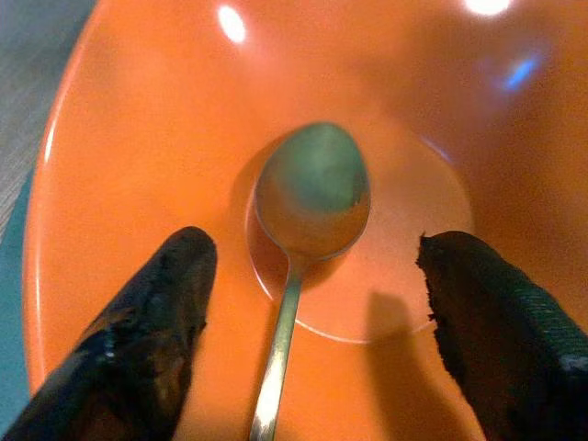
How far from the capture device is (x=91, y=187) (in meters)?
0.107

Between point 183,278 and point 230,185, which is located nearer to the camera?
point 183,278

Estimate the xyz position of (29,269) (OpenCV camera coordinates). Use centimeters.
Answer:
(-6.2, 1.3, 8.8)

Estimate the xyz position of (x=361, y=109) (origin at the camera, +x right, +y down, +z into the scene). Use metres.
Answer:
(0.027, -0.043, 0.154)

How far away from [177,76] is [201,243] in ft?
0.216

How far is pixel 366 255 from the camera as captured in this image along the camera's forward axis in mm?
138

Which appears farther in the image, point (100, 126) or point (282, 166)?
point (282, 166)

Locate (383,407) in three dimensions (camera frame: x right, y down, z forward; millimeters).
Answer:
(24, 53, 103)

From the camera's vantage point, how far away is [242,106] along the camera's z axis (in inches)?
5.62

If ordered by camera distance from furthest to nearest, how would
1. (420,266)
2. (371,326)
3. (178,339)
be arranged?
(371,326), (420,266), (178,339)

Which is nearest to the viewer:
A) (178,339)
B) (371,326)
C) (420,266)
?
(178,339)

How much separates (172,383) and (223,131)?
3.69 inches

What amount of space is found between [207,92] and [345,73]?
0.181 feet

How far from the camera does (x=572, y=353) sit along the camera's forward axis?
2.75 inches

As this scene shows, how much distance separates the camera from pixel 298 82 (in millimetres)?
147

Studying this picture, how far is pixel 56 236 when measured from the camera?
0.310ft

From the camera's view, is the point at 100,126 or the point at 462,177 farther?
the point at 462,177

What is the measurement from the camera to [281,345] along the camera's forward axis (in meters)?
0.106

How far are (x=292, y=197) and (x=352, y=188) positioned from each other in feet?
0.071

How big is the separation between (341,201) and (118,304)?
0.081 meters

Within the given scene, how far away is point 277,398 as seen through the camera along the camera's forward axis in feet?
0.316

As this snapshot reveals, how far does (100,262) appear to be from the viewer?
0.103 m
